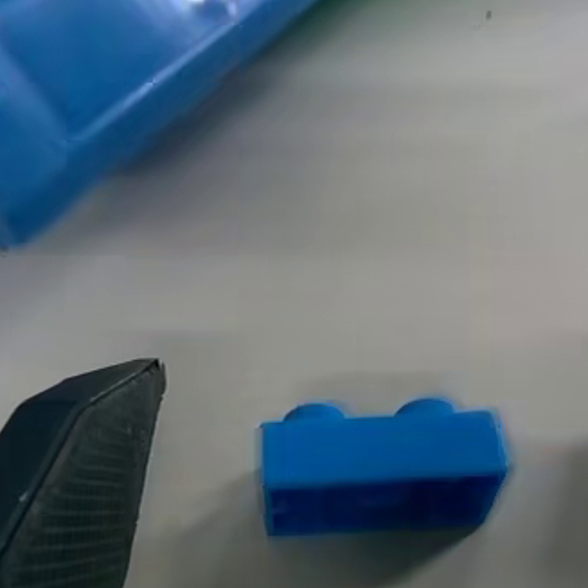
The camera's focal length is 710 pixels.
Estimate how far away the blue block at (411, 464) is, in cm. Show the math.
Actual size ~ 3.1 cm
Edges: (261, 471), (507, 460)
Size in the image = sqrt((507 - 261)**2 + (471 - 460)**2) = 246 px
Distance from the camera = focal length * actual size / size in the image = 710 * 3.1 / 246 = 8.9 cm
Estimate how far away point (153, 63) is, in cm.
11.2
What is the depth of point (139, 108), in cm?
11.0
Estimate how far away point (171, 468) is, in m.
0.105
